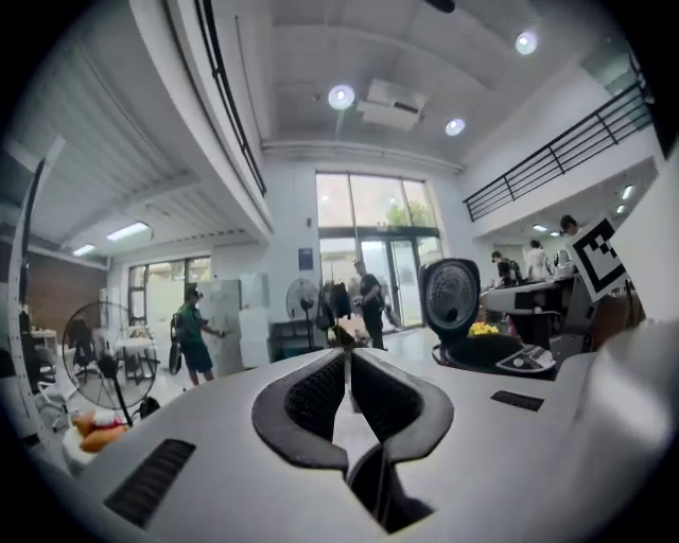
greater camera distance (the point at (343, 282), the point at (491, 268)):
The point at (491, 268).
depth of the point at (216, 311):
238 centimeters.
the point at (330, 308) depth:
297 centimeters.
